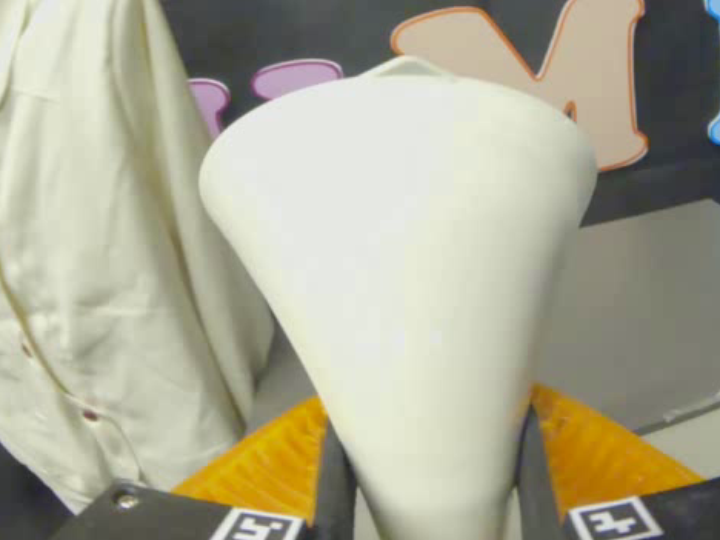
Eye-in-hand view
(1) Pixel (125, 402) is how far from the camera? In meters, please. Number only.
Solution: 0.386
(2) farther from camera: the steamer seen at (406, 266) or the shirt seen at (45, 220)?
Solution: shirt
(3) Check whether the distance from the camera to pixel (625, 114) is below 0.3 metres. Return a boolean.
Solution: False
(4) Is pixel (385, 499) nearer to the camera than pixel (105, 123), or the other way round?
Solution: pixel (385, 499)
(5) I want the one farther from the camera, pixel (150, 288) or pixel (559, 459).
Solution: pixel (150, 288)
